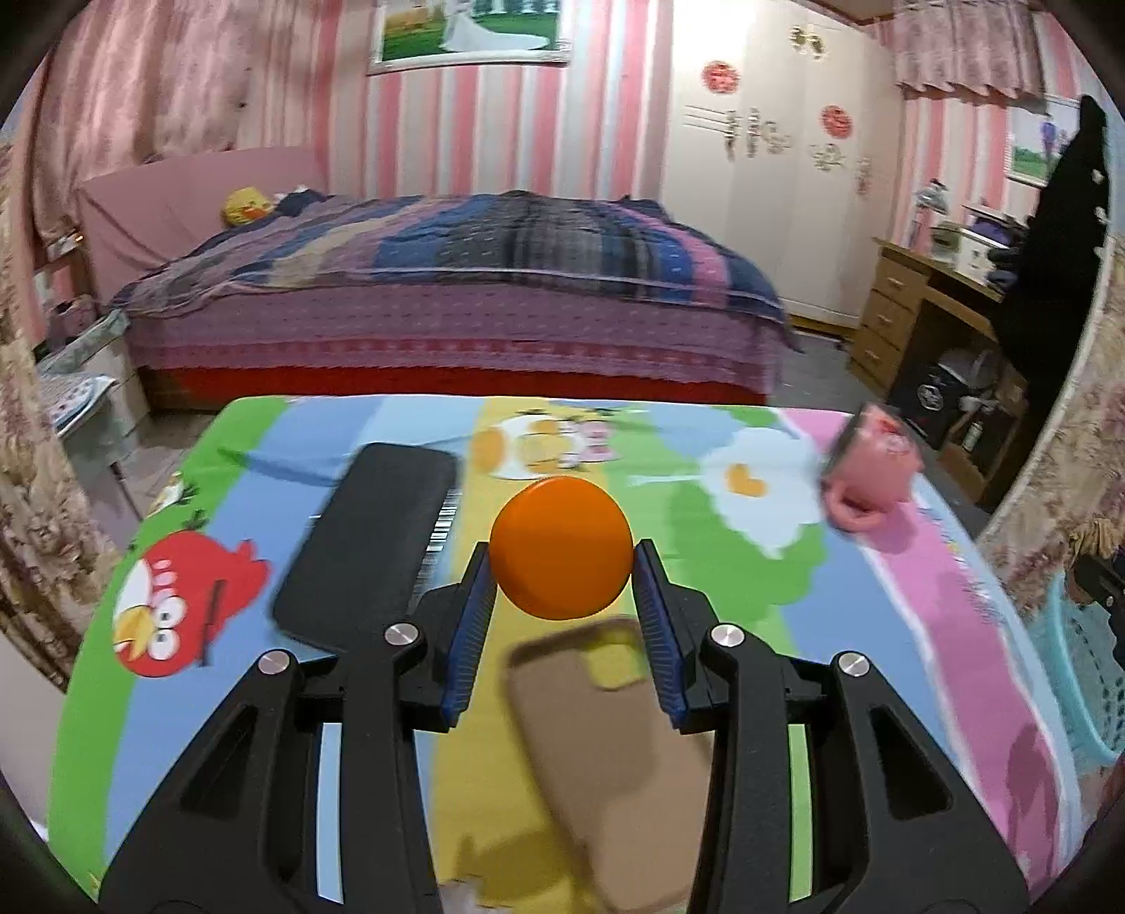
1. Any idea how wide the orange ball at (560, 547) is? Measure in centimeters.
3.8 cm.
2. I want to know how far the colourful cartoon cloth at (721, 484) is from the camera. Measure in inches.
12.2 in.
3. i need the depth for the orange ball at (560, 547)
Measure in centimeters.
11.1 cm.
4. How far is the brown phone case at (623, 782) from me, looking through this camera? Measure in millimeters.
145 mm.
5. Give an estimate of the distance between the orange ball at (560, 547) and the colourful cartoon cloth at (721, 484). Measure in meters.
0.233 m.
